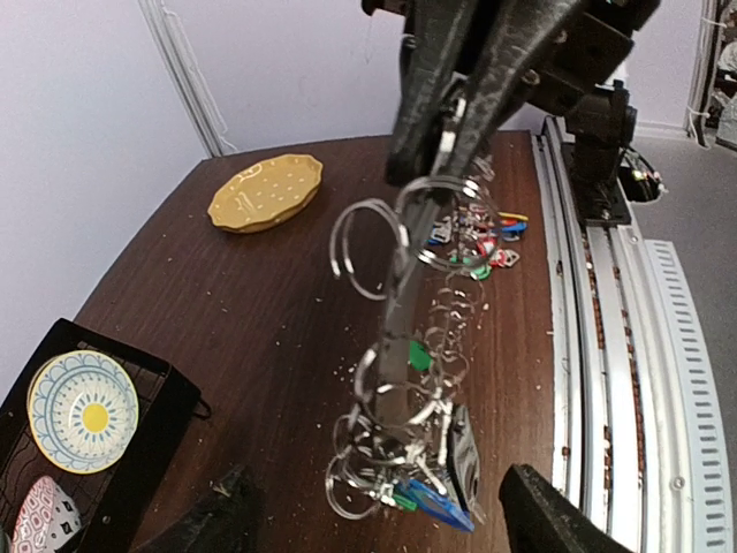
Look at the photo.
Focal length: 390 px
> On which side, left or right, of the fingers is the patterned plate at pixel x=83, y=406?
left
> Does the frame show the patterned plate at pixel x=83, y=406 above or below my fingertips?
above
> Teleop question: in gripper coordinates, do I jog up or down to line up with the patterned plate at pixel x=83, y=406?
down
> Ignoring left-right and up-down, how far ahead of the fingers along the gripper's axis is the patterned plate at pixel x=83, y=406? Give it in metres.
0.166 m
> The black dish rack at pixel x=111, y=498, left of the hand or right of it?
left
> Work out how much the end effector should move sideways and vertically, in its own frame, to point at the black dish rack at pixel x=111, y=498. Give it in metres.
0.221 m left and 0.166 m down
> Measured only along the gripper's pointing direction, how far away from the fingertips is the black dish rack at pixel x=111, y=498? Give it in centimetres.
7.2 cm
